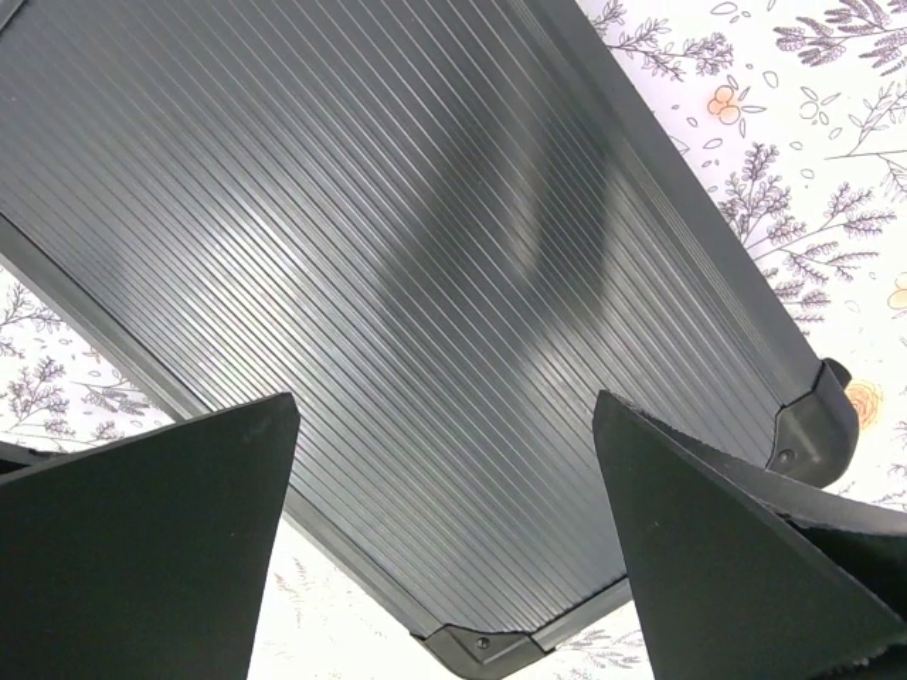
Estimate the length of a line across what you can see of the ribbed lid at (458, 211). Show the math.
True span ≈ 19.9 cm
Endpoints: (172, 407), (635, 91)
Apparent span = √((635 − 172)² + (407 − 91)²) = 561 px
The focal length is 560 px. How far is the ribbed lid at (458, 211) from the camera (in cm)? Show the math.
Depth = focal length × true span / apparent span = 560 × 19.9 / 561 = 19.9 cm
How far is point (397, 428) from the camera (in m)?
0.212
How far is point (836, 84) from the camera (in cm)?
25.6
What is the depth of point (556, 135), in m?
0.175
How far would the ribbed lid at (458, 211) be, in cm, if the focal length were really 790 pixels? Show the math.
Depth = focal length × true span / apparent span = 790 × 19.9 / 561 = 28.0 cm
